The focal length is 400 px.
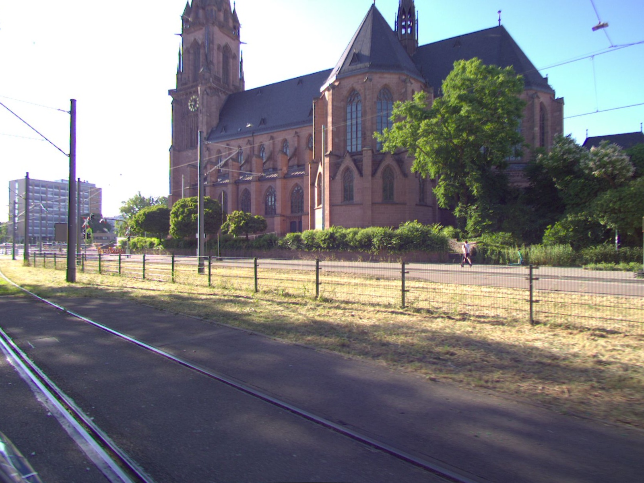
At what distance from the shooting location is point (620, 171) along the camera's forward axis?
2731 centimetres

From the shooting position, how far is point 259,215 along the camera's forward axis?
47180 millimetres

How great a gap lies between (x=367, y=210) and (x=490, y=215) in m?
13.5

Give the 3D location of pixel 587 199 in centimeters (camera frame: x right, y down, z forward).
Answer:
(1953, -305, 2985)

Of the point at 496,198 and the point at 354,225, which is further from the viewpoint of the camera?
the point at 354,225

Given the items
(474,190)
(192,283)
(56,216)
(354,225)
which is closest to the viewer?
(192,283)

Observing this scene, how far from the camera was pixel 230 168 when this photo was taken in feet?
218

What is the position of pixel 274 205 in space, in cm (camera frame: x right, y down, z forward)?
(-757, -554, 6363)

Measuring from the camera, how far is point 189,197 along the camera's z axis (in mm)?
53806

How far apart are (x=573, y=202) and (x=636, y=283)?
69.3 feet

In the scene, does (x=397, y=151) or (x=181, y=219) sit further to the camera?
(x=181, y=219)

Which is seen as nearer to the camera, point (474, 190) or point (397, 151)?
point (474, 190)

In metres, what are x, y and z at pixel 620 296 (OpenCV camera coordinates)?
(6.42, 1.14, 8.75)

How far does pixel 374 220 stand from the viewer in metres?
36.0

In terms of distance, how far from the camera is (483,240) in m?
31.1

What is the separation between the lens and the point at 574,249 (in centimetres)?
2815

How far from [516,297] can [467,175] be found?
27151 millimetres

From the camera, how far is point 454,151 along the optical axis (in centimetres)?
3516

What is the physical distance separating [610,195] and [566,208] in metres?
4.66

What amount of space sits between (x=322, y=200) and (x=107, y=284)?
105ft

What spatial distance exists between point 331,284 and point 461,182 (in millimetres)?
29620

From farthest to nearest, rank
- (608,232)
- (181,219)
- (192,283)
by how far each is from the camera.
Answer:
(181,219), (608,232), (192,283)

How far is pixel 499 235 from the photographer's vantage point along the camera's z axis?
32.5m
